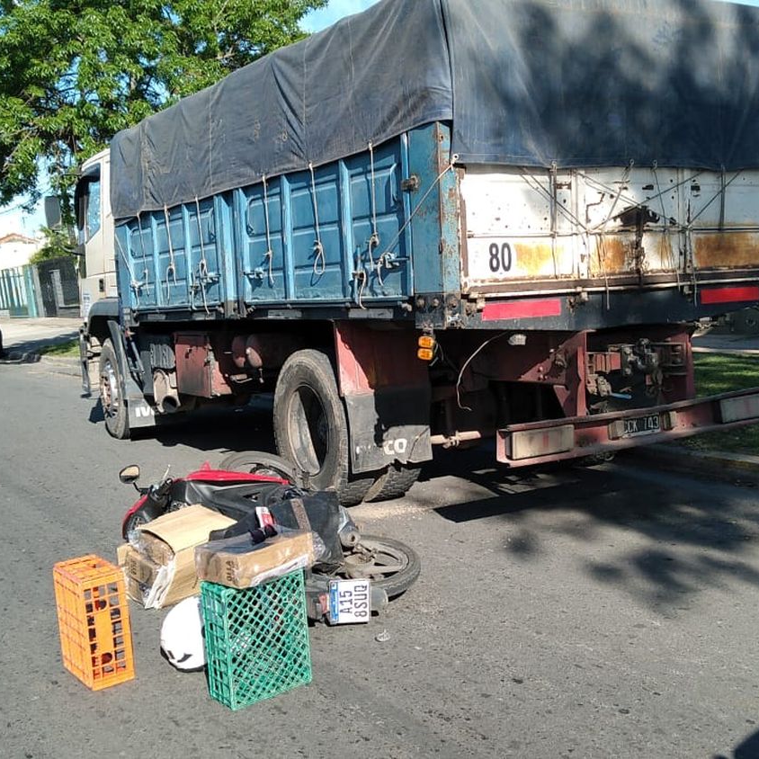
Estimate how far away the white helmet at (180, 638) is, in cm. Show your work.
Opposite edges: (184, 599), (190, 672)
True size ≈ 32.7 cm
Size in pixels = √((190 - 184)² + (672 - 599)²) = 73 px
Focal length ≈ 960 px
Depth = focal length × true size / size in pixels = 960 × 32.7 / 73 = 430.0 cm
